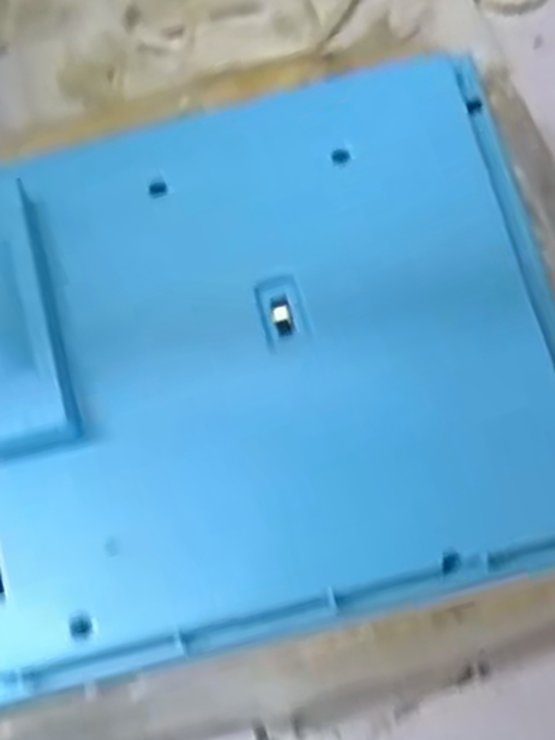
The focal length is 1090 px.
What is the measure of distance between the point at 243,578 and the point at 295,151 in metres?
0.10

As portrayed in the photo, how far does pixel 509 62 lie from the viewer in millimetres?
338

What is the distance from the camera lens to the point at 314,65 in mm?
288

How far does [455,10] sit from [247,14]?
0.208ft

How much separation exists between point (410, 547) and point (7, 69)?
20.2cm

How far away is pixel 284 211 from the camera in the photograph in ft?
0.85

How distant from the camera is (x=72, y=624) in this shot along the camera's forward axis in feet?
0.77

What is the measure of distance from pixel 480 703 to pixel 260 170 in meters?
0.15

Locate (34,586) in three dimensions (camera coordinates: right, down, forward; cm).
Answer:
(-5.4, 4.8, 23.7)

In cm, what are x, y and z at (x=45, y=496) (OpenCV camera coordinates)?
(-5.2, 2.8, 24.1)

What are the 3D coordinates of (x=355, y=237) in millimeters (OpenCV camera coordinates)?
(18, -31, 256)

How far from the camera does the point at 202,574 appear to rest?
0.778 feet

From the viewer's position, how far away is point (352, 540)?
240 millimetres

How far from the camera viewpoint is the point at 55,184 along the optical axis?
0.871 feet

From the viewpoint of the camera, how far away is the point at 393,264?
0.830 ft

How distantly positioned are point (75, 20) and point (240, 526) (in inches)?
7.06

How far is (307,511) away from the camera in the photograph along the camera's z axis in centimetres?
24.1
